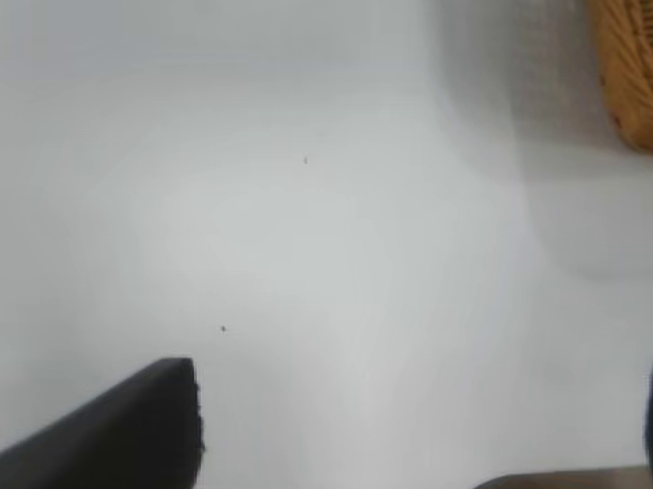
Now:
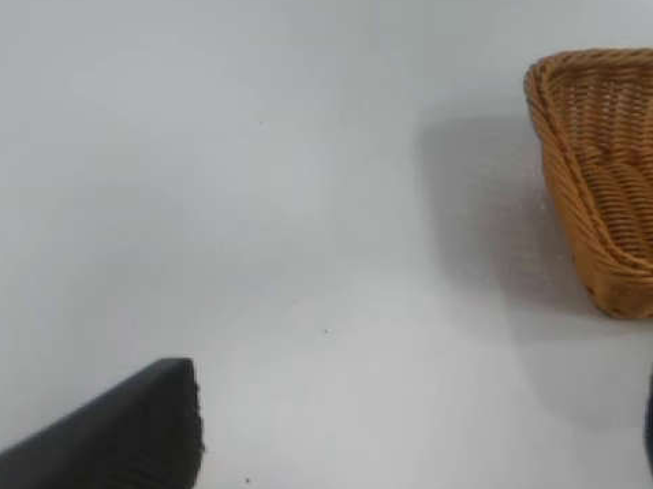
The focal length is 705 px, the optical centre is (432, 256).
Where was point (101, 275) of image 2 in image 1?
[38, 76]
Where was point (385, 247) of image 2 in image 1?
[379, 53]
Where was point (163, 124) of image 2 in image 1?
out of view
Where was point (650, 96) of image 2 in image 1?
out of view
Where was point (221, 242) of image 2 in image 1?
[181, 38]
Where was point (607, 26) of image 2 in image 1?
out of view
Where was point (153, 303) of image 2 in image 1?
[104, 115]
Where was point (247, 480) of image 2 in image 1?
[223, 328]
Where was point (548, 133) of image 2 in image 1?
out of view
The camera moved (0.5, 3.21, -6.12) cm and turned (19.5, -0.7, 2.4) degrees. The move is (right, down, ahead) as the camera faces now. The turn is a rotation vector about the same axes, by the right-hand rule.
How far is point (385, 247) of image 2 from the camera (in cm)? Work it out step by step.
Same point in image 1: (379, 53)
Lens distortion: small
With the camera's turn undone = (379, 53) rotated by (-19.5, 0.7, -2.4) degrees = (386, 300)
Shift in y = 300 - 247 = 53 px
Pixels from centre = 300 - 256 = 44 px
Depth = (focal length · move down - pixels from centre · move ahead) / shift = (705 · 3.21 - 44 · (-6.12)) / 53 = (2263.05 - (-269.28)) / 53 = 2532.33 / 53 = 47.8 cm
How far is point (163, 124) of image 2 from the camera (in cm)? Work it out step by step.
Same point in image 1: out of view, so can't triangulate
Depth by eye ≈ 52.8 cm
